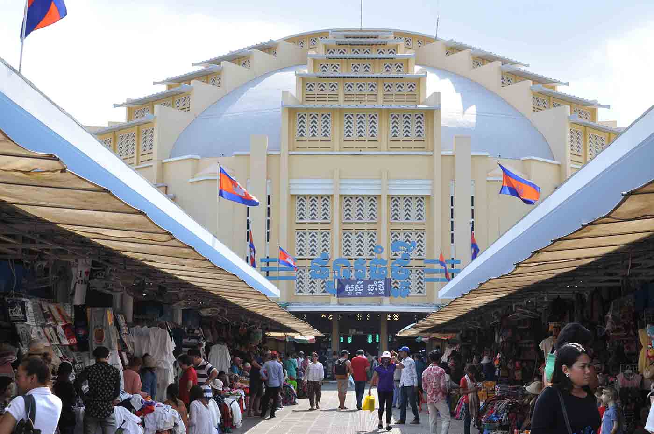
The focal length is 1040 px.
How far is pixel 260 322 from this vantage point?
88.7 ft

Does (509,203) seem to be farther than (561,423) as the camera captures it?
Yes

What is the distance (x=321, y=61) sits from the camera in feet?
141

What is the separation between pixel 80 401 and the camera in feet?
36.3

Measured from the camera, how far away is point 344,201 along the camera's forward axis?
39875mm

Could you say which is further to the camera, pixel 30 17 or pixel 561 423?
pixel 30 17

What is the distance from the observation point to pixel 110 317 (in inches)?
503

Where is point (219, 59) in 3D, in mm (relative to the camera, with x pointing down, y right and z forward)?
(-8242, -5605, 54219)

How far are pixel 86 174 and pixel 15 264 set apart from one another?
1.17 meters

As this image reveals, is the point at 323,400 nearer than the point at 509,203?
Yes

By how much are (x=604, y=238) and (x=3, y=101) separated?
5.43 m

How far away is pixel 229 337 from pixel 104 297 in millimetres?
11433

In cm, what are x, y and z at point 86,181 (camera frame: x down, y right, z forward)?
(-24, -158, 682)

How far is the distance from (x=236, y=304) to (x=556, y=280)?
7794mm

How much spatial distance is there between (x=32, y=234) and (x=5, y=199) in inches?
82.7

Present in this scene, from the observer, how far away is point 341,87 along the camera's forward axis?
41.1m

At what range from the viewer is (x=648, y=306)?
11758mm

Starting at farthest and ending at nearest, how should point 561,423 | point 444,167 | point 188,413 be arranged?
point 444,167 → point 188,413 → point 561,423

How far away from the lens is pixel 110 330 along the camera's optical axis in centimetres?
1266

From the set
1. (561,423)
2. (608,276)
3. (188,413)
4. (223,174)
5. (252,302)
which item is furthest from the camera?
(223,174)

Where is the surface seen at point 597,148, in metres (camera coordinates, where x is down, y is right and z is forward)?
(-3.08, 12.11, 46.41)

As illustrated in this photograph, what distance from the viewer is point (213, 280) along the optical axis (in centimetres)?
1360

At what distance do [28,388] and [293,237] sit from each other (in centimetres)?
3273
